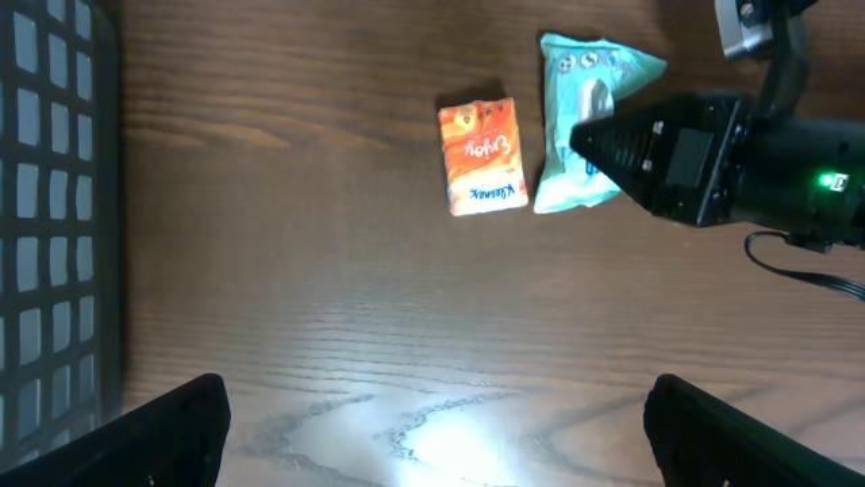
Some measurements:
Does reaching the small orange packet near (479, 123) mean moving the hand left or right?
right
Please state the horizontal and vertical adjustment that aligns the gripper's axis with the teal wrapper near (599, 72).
right 106 millimeters, then up 47 millimeters
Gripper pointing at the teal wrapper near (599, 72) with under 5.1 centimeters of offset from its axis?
no
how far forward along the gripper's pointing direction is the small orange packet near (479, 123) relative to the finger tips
approximately 230 millimeters
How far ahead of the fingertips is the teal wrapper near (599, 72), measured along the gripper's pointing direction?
approximately 235 millimeters
